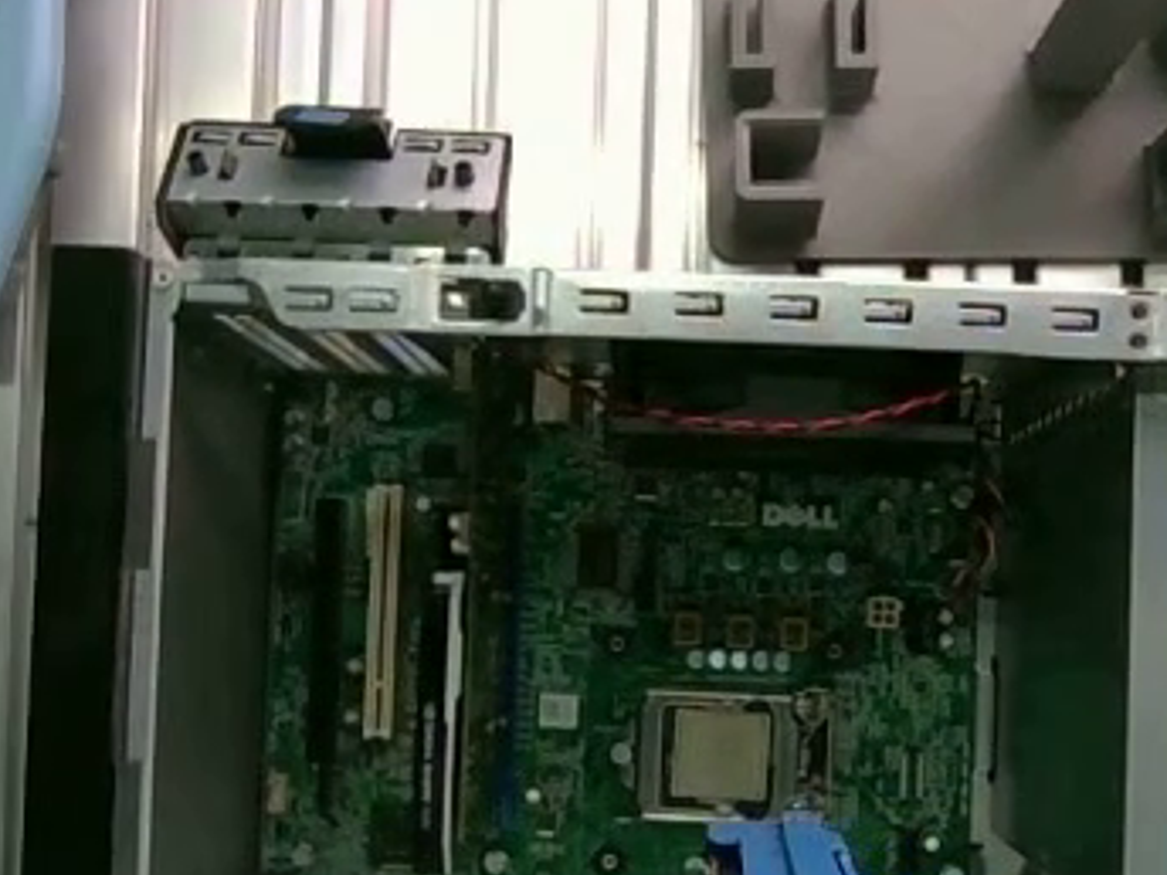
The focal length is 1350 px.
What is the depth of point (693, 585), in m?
0.463
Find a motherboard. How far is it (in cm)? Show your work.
Position in the image: (575, 635)
Edges: (268, 732), (973, 759)
Span in pixels = sqrt((973 - 268)^2 + (759 - 732)^2) = 706 px
Actual span: about 24.2 cm
Distance from the camera = focal length * actual span / span in pixels = 1350 * 24.2 / 706 = 46.3 cm
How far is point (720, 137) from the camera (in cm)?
47.8
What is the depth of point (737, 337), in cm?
31.0
